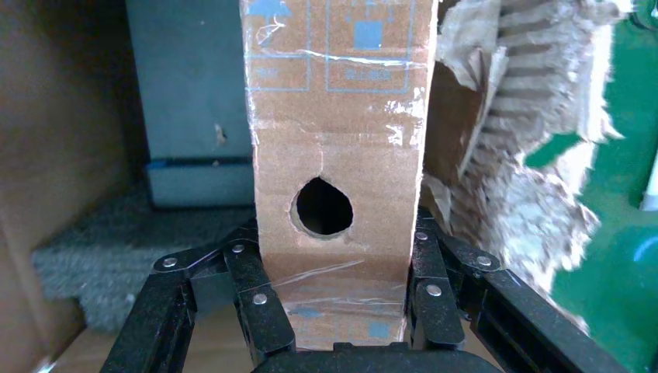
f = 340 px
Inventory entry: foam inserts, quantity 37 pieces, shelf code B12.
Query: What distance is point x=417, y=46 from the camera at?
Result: 0.084 m or so.
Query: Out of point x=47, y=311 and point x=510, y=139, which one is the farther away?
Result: Farther: point x=47, y=311
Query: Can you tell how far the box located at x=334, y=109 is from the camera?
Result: Somewhere near 0.090 m.
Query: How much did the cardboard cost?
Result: Can't tell from the photo
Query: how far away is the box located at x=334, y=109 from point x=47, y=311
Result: 0.320 m or so.
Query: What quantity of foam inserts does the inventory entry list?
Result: The entry lists 37 pieces.
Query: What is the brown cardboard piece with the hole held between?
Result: The black gripper's fingers
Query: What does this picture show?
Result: A black gripper holds a piece of brown cardboard with a hole in it, with torn cardboard, a dark box-like object and grey foam behind it and a shiny green surface at the right.
